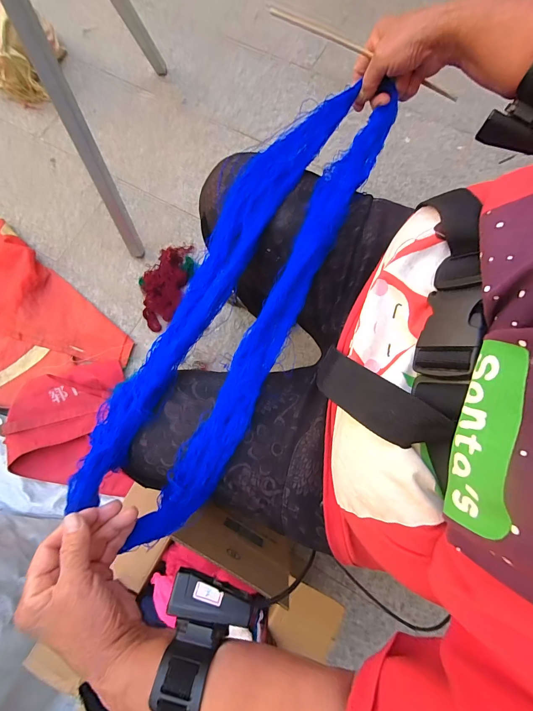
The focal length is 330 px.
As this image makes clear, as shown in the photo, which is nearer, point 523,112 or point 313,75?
point 523,112

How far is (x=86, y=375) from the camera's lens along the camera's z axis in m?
0.76

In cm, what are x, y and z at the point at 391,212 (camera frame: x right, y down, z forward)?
(14.8, -16.9, 38.6)

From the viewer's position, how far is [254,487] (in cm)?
32.7

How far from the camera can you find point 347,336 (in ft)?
1.12

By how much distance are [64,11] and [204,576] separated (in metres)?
1.67

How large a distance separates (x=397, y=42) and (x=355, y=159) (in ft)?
0.42

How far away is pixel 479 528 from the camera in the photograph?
0.15m

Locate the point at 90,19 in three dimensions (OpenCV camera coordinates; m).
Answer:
(-0.593, -1.134, 1.099)

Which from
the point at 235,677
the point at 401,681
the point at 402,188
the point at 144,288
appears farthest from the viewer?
the point at 402,188

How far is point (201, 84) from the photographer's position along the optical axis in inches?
40.08

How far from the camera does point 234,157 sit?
0.39 metres

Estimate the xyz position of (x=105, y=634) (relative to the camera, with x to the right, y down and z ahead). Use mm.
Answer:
(-122, 213, 249)

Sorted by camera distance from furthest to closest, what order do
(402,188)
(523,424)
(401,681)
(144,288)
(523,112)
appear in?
(402,188)
(144,288)
(523,112)
(401,681)
(523,424)

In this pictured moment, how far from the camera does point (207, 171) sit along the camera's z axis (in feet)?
3.03

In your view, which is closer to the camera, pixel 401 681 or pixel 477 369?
pixel 477 369

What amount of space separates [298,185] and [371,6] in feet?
4.67

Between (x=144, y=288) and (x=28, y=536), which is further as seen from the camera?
(x=144, y=288)

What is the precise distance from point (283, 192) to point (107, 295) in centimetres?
65.9

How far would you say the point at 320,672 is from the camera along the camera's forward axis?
0.25 meters

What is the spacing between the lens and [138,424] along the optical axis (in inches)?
12.43

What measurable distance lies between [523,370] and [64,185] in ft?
3.93

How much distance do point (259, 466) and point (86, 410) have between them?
22.64 inches
